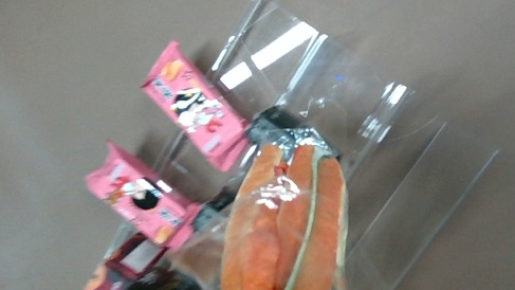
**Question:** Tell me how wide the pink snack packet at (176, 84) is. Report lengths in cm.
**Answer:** 4.9 cm.

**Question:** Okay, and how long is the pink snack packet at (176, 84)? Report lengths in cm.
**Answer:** 12.0 cm.

